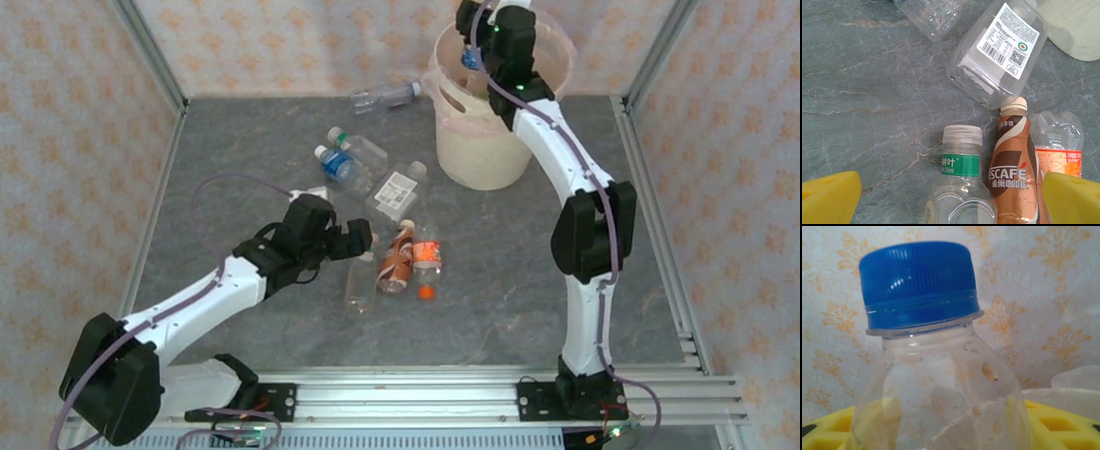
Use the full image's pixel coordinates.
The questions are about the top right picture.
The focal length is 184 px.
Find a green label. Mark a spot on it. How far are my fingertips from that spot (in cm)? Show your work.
Where the fingertips would meet: pixel (951, 180), depth ~ 9.4 cm
Green label: pixel (960, 165), depth ~ 16.4 cm
Ahead = object depth - fingertip depth = 16.4 - 9.4 = 7.0 cm
Right of the fingertips ~ 0.9 cm
Down from the fingertips ~ 1.3 cm
Total distance = sqrt(ahead**2 + right**2 + down**2) = sqrt(7.0**2 + 0.9**2 + 1.3**2) = 7.2 cm
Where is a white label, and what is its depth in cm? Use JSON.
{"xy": [997, 51], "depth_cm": 20.4}
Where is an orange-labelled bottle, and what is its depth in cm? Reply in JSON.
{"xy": [1061, 149], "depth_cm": 20.4}
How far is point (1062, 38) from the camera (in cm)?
30.4
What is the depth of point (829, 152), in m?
0.171
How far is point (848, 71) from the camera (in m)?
0.192
